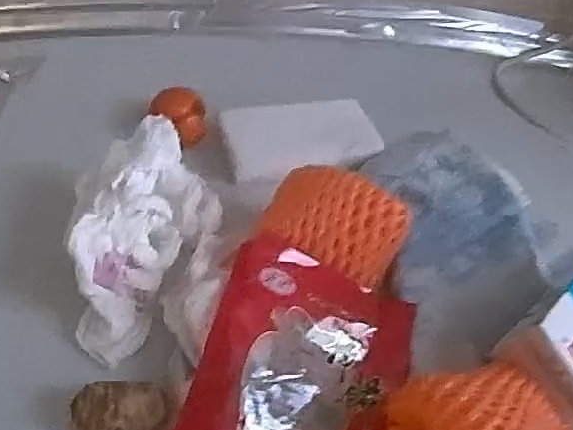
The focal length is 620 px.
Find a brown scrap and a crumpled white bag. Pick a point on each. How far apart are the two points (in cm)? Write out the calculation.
Brown scrap: pixel (120, 410), depth ≈ 24.8 cm
Crumpled white bag: pixel (140, 240), depth ≈ 29.0 cm
Difference in the image plane ≈ 7.3 cm
Depth difference = 29.0 - 24.8 = 4.2 cm
Distance = √(difference in the image plane² + depth difference²) = √(7.3² + 4.2²) = 8.4 cm
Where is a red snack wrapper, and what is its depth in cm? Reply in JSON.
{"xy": [299, 400], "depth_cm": 26.3}
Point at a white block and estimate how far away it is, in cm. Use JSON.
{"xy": [299, 136], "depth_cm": 38.9}
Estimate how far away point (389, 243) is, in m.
0.301
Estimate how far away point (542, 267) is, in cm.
33.1
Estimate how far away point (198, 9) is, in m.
0.513
